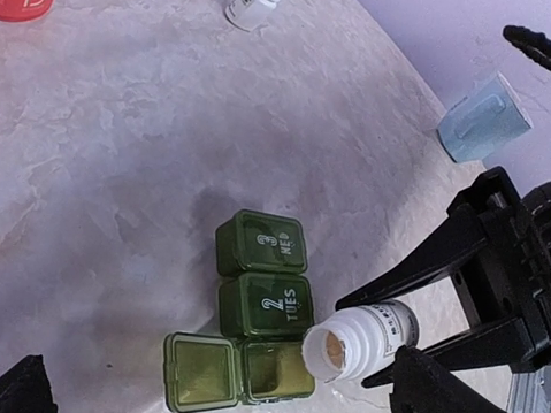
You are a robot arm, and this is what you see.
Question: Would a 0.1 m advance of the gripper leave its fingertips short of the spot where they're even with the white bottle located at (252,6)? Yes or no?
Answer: Yes.

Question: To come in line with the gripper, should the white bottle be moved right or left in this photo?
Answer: Left.

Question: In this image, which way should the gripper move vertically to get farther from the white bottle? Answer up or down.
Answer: Down.

